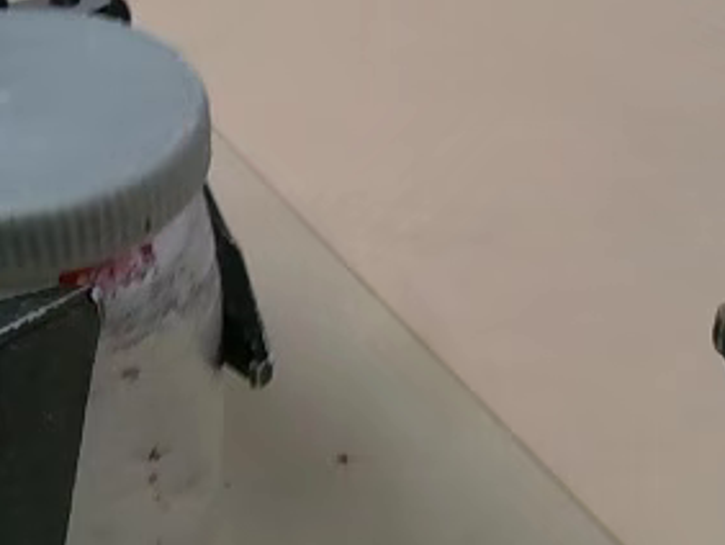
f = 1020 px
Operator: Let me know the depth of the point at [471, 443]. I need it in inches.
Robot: Around 13.8 in
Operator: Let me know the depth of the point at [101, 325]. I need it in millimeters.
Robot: Around 117 mm
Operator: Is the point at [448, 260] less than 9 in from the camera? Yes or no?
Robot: No
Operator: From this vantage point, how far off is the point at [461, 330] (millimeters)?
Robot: Around 390 mm
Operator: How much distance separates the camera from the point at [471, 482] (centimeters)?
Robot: Around 33.7 cm
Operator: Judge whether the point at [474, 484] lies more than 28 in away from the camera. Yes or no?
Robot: No
